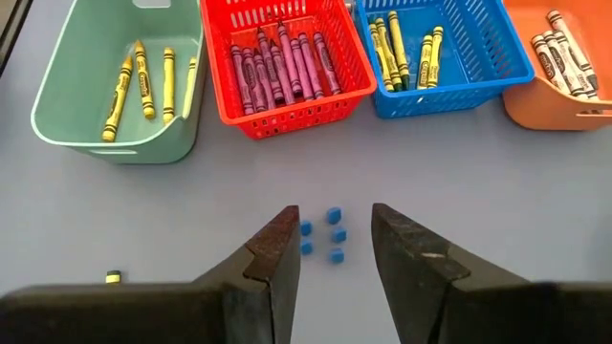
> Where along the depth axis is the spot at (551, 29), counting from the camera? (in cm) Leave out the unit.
30.0
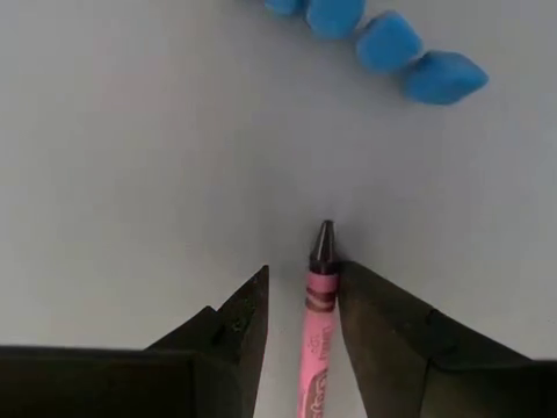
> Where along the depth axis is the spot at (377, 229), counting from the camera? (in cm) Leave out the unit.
10.2
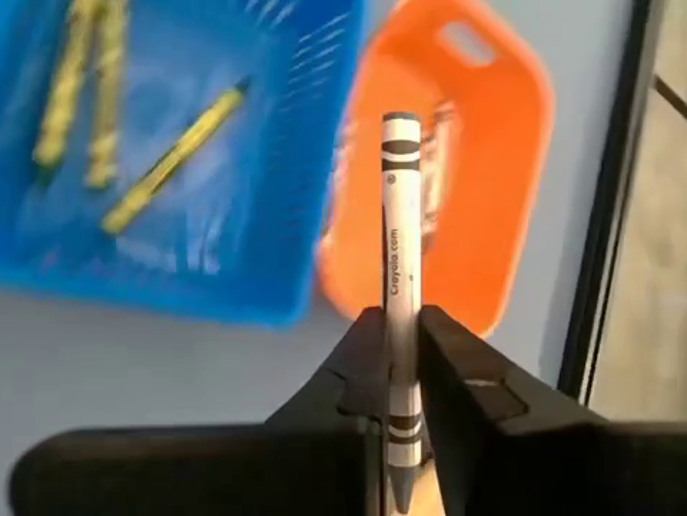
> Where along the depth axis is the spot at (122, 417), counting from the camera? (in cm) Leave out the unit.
19.6
